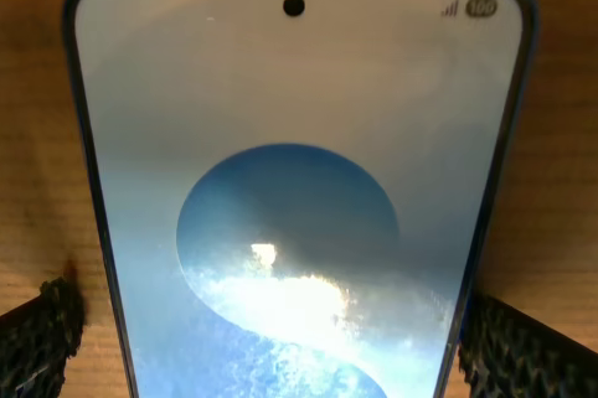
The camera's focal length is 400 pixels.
Would the jaws have to travel up or down in the wrist-cam image to be aimed directly at the phone at column 297, row 94? Tell me briefly. In the picture, up.
Left/right offset of the phone at column 297, row 94 with respect to the end effector? Tell me briefly. Just about 0.2 inches right.
